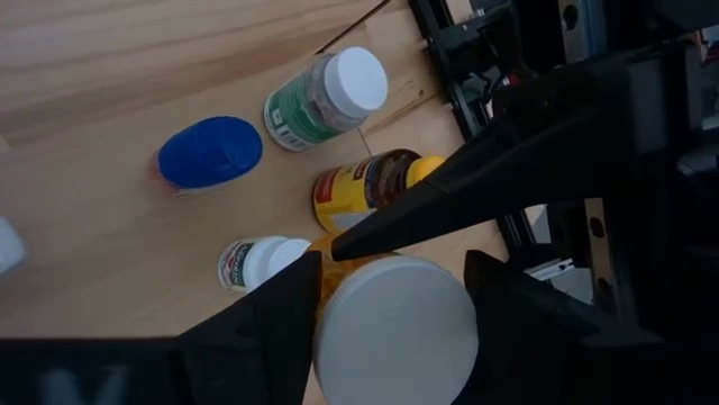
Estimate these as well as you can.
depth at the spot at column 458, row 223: 0.099 m
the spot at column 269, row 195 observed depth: 0.340 m
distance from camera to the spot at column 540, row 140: 0.088 m
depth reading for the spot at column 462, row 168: 0.109 m
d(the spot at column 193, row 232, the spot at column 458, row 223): 0.254 m
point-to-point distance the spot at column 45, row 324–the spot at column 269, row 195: 0.181 m
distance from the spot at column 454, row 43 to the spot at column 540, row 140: 0.550 m
